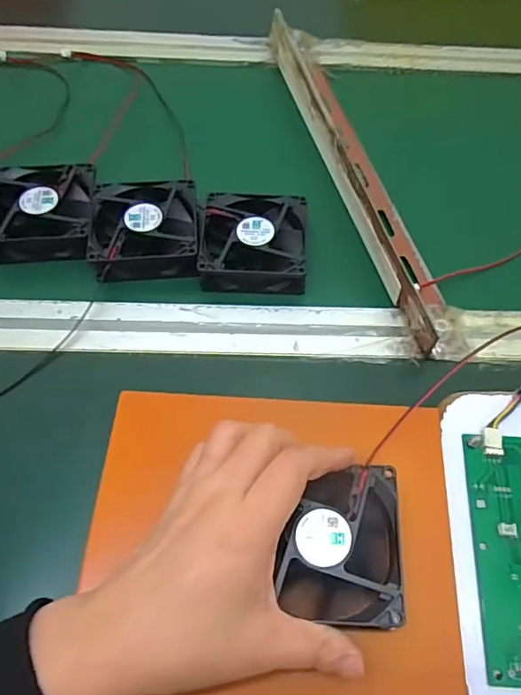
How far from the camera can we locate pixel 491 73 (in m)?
0.536

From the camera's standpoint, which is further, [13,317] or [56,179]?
[56,179]

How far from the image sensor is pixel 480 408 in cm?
33.4

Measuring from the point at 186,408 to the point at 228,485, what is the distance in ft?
0.339

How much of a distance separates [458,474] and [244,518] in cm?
14.6

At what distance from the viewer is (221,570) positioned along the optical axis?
0.752 feet

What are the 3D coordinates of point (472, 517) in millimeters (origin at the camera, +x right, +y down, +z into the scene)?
(124, 99, 298)

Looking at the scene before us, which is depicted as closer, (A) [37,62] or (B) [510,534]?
(B) [510,534]

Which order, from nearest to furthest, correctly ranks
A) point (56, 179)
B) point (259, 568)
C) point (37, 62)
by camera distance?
point (259, 568)
point (56, 179)
point (37, 62)

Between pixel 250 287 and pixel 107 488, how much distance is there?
0.177 metres

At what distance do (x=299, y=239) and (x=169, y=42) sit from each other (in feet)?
0.994

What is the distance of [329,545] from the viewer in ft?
0.867

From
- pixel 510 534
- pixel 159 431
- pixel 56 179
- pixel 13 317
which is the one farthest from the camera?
pixel 56 179

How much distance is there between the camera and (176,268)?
411 mm

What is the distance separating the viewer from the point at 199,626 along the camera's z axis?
0.742 feet

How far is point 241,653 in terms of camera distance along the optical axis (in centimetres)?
22.9

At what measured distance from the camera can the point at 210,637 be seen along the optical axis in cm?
22.6

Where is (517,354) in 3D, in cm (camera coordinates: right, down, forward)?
(18.4, 0.5, 36.8)

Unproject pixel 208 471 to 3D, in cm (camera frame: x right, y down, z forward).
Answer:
(-2.5, 6.2, 26.3)

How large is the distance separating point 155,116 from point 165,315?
22.7 cm

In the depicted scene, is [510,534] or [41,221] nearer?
[510,534]

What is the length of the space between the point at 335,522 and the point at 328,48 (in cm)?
49.6

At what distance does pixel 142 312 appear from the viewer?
1.295ft
